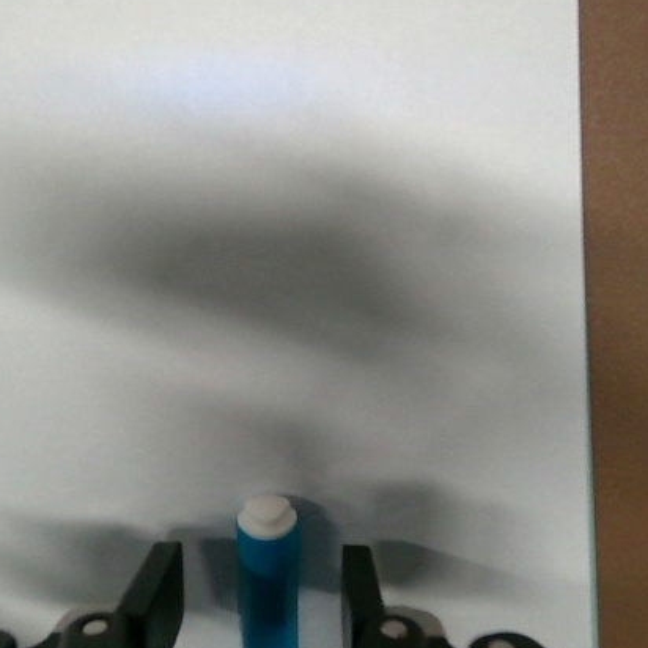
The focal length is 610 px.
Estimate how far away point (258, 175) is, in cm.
13.8
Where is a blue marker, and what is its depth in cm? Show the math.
Location: (266, 611)
Opposite edges: (239, 614), (298, 614)
Size in pixels = 298 - 239 = 59 px
Physical size ~ 1.5 cm
Depth = focal length * physical size / size in pixels = 610 * 1.5 / 59 = 15.5 cm
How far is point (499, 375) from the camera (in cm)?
15.1
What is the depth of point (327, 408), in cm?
15.4
